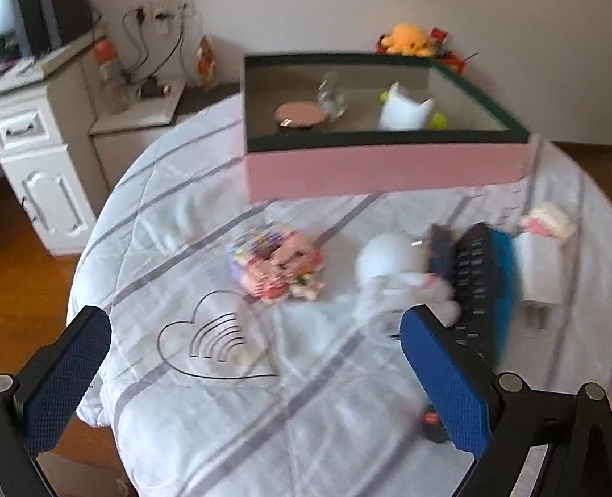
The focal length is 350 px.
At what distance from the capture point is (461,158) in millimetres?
287

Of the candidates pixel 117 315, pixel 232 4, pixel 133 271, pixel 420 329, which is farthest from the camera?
pixel 232 4

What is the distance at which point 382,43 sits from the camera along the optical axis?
3.769 feet

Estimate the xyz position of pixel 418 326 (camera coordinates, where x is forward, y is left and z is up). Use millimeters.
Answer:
(104, -35, -25)

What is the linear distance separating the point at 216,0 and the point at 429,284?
1.313 metres

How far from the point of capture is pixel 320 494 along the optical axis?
13.8cm

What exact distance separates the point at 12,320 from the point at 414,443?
132.0 cm

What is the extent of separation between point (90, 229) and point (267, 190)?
1.057m

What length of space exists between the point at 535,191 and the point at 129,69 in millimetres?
1400

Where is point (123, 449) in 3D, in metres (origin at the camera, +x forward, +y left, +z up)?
(0.153, 0.095, -0.117)

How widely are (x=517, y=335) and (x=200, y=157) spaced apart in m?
0.314

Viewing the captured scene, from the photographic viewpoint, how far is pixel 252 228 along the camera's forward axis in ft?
0.855

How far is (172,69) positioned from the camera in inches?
46.45

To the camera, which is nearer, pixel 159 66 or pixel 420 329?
pixel 420 329

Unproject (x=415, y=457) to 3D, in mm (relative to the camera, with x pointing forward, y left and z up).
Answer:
(149, -59, -107)

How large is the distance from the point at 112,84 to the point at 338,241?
1082 mm

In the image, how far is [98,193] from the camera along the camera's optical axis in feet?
3.414

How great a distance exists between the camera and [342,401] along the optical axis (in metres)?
0.173

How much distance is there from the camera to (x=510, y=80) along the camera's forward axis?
4.748ft

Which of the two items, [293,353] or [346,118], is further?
[346,118]

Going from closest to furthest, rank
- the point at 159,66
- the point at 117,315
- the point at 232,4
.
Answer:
the point at 117,315 → the point at 232,4 → the point at 159,66

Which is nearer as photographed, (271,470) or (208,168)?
(271,470)

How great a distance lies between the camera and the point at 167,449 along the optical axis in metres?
0.150
